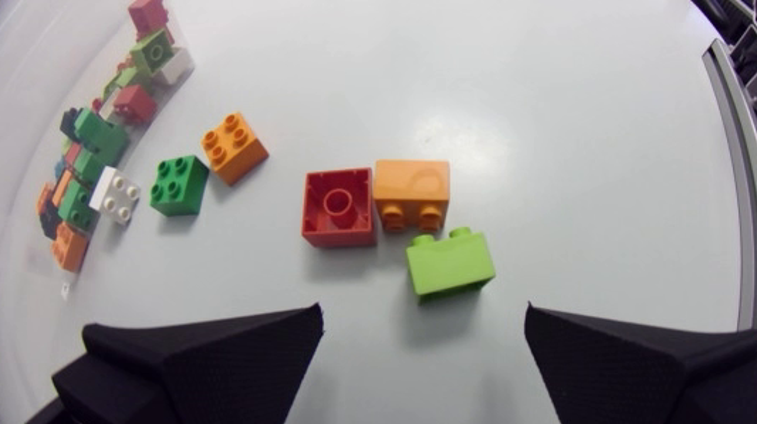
- How much jaw opening does the light green brick require?
- 21mm.
- Please tell me the depth of the light green brick as seen from the camera.
- 122mm.
- Could you tell me how long the light green brick is in the real world?
- 33mm.
